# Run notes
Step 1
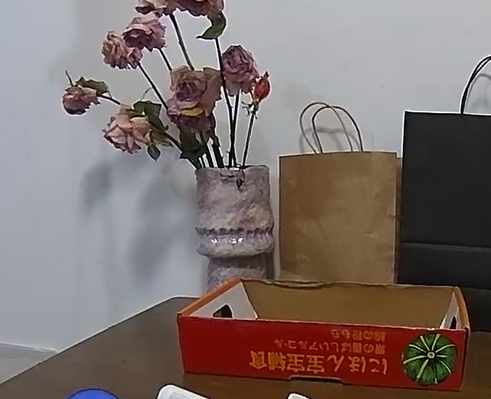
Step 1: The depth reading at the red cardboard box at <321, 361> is 58.2 centimeters.
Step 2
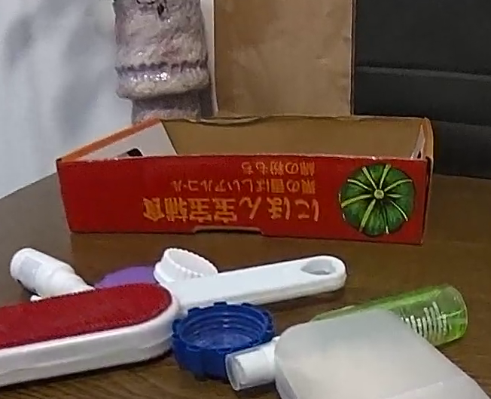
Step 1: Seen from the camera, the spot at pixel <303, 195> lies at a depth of 93.2 centimeters.
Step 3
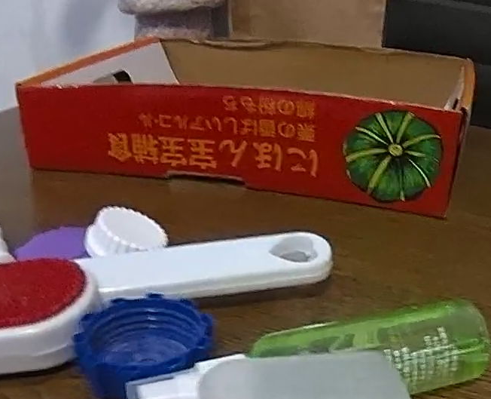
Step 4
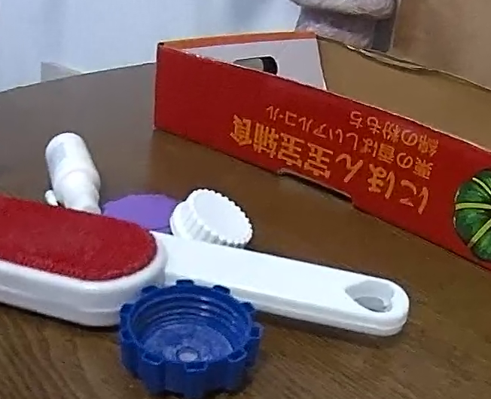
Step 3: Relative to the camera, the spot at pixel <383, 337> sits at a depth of 18.3 centimeters.
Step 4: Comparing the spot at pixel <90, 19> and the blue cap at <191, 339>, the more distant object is the spot at pixel <90, 19>.
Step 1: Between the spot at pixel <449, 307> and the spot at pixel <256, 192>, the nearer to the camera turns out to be the spot at pixel <449, 307>.
